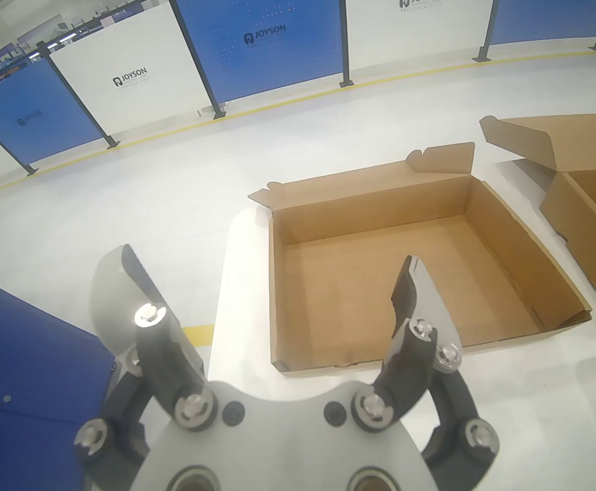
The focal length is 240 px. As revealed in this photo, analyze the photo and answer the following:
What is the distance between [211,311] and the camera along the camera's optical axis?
1.283m

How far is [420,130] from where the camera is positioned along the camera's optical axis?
1.946 meters

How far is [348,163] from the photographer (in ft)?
6.065

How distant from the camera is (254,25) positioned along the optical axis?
2323mm

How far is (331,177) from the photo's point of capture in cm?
60.3

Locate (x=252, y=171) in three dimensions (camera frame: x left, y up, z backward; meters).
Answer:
(0.386, 0.635, -2.040)

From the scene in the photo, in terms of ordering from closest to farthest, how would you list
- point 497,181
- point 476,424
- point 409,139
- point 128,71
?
point 476,424 < point 497,181 < point 409,139 < point 128,71

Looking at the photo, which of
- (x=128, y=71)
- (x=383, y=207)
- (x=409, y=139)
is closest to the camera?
(x=383, y=207)

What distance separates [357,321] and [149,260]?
5.558 feet

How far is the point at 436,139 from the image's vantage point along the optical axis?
72.03 inches

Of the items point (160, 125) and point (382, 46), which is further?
point (160, 125)

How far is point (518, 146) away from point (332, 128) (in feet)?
6.719

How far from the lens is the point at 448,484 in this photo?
0.054m

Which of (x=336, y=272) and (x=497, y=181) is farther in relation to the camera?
(x=497, y=181)

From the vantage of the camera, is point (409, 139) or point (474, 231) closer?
point (474, 231)

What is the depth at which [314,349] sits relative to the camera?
30.2 centimetres

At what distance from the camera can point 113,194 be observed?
2.278m

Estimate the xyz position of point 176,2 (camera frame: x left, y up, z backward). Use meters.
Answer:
(1.160, 2.334, -2.098)

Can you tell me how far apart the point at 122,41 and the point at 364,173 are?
10.863 feet

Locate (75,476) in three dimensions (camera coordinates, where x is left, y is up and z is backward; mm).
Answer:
(894, -932, -807)

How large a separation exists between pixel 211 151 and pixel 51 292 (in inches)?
71.17

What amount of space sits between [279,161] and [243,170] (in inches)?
13.04

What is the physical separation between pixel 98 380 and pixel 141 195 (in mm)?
1676
